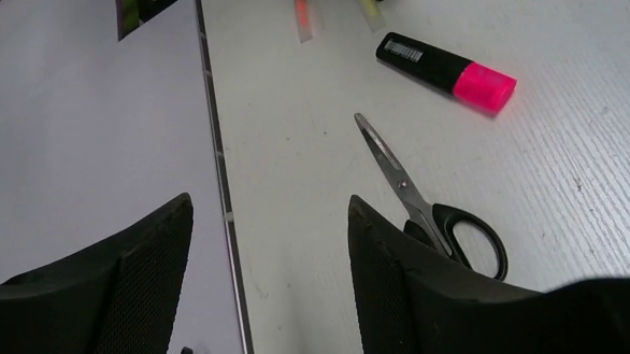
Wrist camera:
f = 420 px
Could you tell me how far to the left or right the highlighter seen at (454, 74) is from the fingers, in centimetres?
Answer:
right: 12.3 centimetres
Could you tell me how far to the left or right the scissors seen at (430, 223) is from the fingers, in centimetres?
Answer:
right: 10.2 centimetres
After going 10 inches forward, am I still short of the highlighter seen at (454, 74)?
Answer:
no
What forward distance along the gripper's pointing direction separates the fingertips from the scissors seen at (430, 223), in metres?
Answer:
0.064 metres
